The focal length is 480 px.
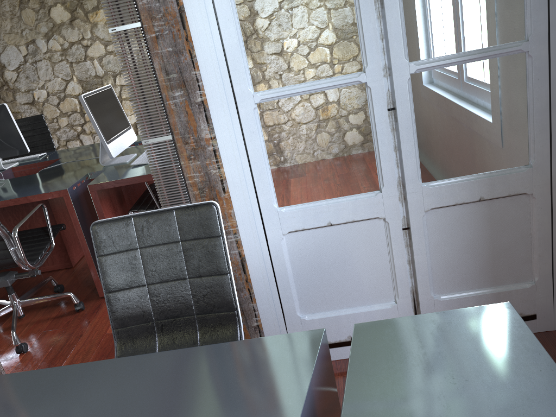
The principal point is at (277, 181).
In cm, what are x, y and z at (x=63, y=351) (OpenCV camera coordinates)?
(-113, 89, 254)

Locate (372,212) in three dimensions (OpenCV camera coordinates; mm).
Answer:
(362, 118, 1836)

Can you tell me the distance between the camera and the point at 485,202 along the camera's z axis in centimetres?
183

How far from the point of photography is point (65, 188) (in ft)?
9.15

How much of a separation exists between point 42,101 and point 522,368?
4868mm

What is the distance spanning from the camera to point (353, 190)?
5.99ft

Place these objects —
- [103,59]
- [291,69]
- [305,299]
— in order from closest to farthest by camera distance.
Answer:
[291,69]
[305,299]
[103,59]

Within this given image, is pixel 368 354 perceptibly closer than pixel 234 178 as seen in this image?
Yes

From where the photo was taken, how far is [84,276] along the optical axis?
11.0 ft

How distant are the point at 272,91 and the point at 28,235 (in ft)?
6.74

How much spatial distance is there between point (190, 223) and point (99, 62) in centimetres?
364

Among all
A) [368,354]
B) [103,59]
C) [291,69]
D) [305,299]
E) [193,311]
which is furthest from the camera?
[103,59]

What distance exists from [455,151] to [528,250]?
52cm

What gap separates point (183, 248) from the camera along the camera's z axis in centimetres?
154

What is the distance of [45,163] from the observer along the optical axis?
3.74 metres

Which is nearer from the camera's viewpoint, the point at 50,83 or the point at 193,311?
the point at 193,311

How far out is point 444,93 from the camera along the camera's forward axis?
169 centimetres

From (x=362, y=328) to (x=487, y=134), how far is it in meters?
0.94

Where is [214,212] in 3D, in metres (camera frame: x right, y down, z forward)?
(-0.20, 0.10, 1.51)

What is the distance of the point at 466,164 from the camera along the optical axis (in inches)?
69.9

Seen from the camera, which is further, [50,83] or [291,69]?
[50,83]

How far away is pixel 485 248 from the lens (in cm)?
189

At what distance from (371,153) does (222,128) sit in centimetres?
55
